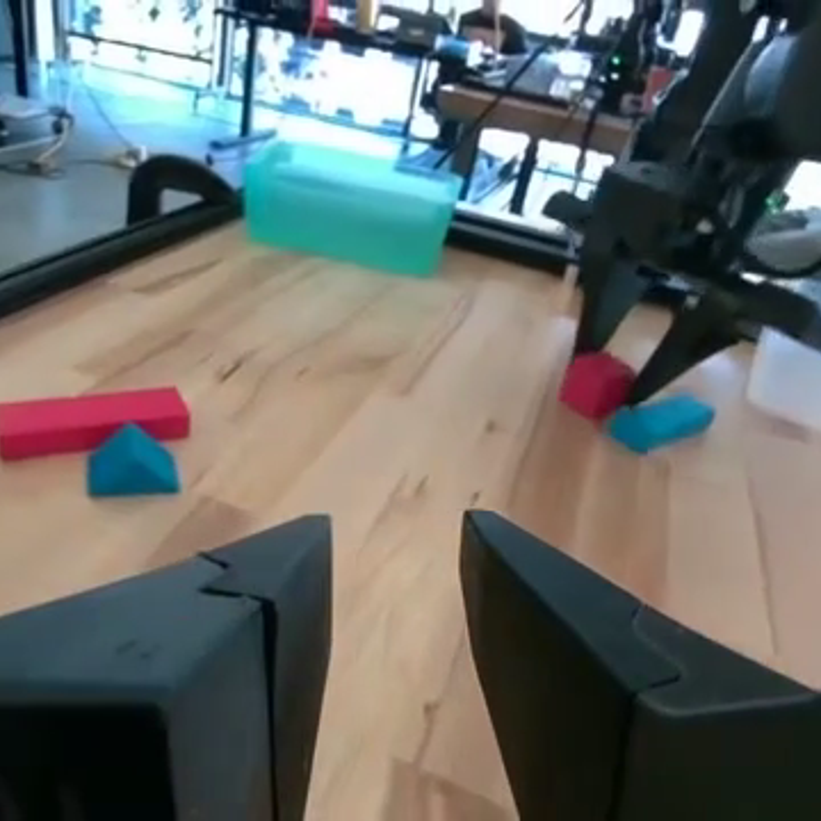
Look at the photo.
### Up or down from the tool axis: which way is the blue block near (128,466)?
The gripper should go down.

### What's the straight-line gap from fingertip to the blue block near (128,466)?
Around 24.4 centimeters to the blue block near (128,466).

